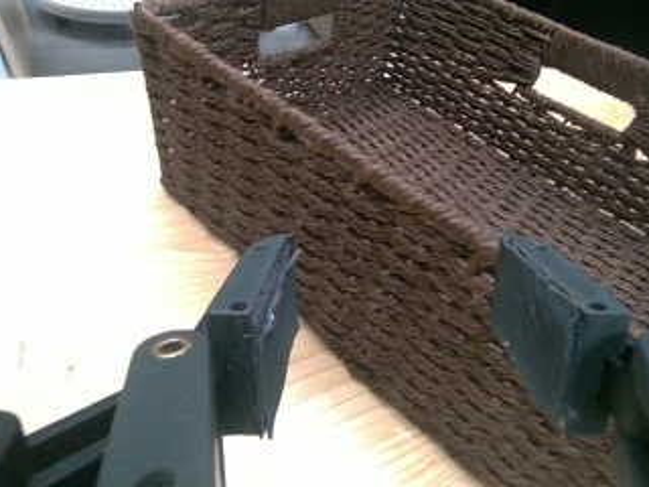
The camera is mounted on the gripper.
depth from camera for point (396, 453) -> 21.1 centimetres.
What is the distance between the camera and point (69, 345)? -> 22.9 centimetres.
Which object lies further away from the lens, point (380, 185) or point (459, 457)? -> Point (459, 457).
